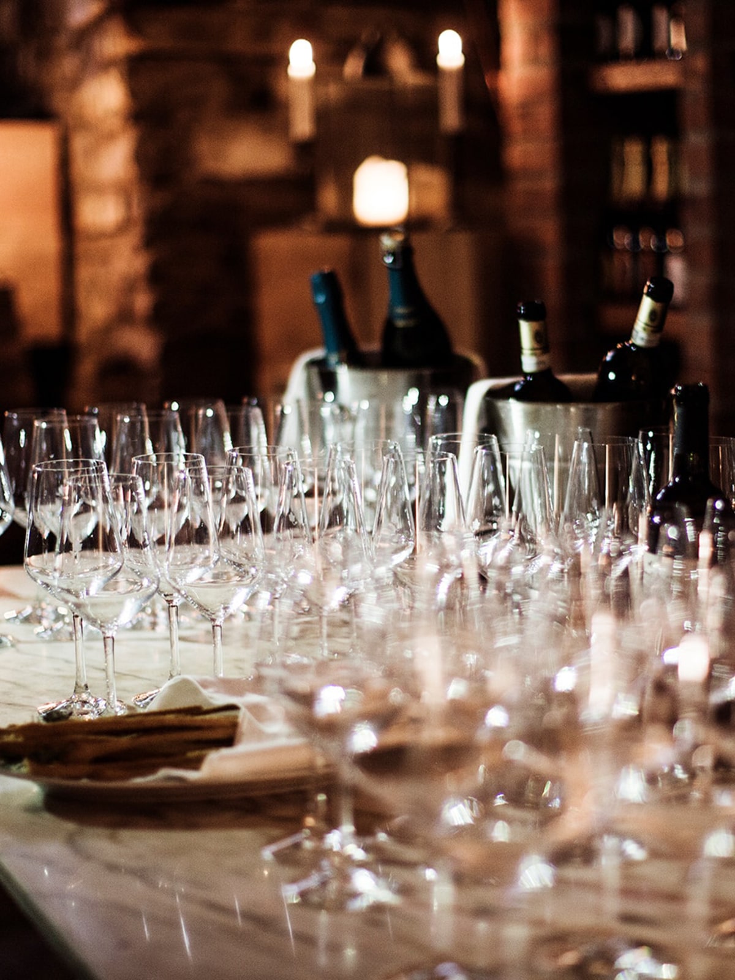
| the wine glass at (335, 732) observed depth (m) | 1.46 |
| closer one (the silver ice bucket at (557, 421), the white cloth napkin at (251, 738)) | white cloth napkin |
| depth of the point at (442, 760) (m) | 1.40 |
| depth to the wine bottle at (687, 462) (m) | 2.00 |
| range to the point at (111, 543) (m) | 1.88 |
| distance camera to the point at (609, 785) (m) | 1.39 |
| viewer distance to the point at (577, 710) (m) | 1.42 |
